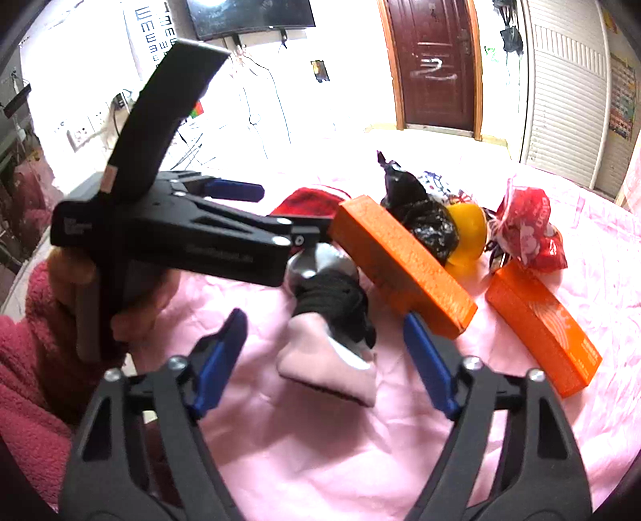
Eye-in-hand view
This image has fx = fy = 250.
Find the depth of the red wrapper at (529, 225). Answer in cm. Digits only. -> 9.5
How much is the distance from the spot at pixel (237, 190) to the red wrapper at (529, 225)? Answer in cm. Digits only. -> 21.4
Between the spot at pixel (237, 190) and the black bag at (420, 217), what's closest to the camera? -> black bag at (420, 217)
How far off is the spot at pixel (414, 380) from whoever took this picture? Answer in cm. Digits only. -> 10.7
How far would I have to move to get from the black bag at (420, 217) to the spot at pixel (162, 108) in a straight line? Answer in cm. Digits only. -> 14.3
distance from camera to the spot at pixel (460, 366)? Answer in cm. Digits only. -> 6.9
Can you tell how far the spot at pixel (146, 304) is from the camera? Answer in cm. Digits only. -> 11.8
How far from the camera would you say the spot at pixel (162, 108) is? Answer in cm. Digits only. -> 7.4
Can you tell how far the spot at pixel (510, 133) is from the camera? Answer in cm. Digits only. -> 153.6
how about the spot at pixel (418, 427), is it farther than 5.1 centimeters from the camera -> yes
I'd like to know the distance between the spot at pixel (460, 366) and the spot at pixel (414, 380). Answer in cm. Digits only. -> 4.6
